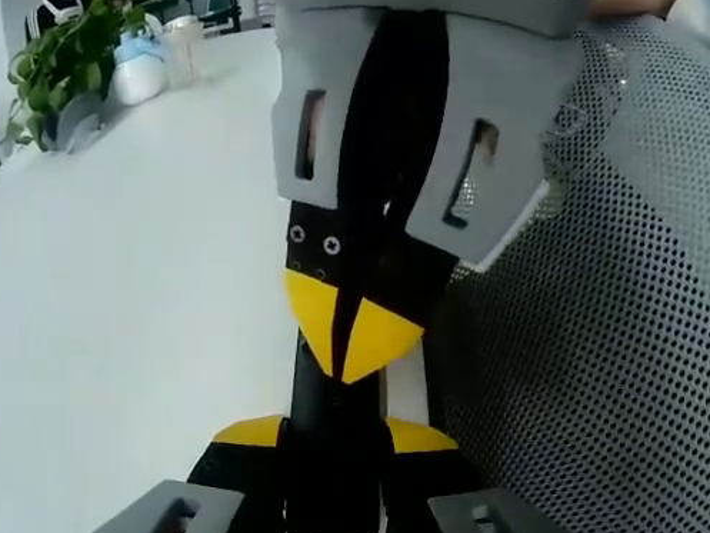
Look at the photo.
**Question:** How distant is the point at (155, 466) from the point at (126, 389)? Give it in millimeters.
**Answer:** about 50 mm

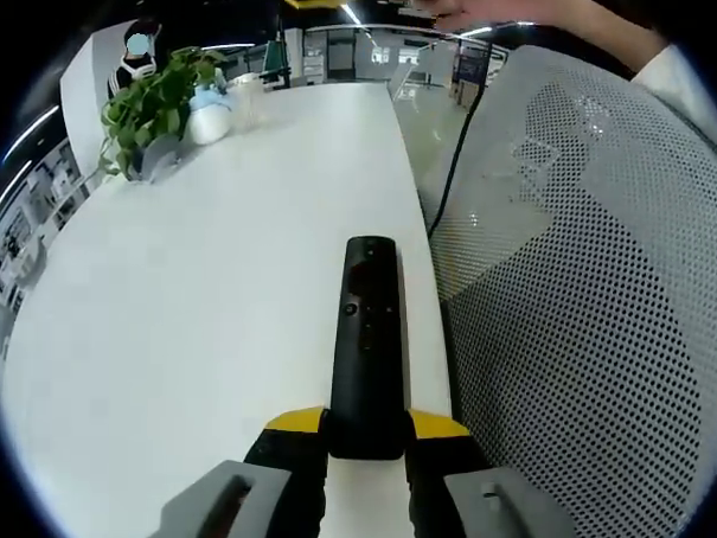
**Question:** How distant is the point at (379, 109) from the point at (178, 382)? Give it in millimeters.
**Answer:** about 648 mm

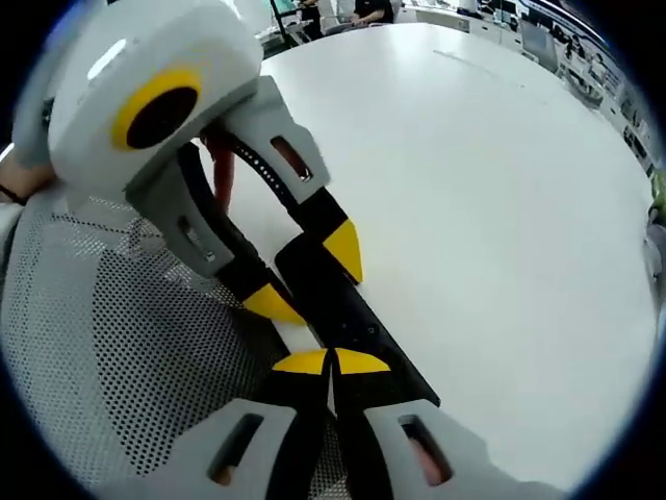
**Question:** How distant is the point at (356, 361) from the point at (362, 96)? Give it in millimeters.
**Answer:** about 347 mm

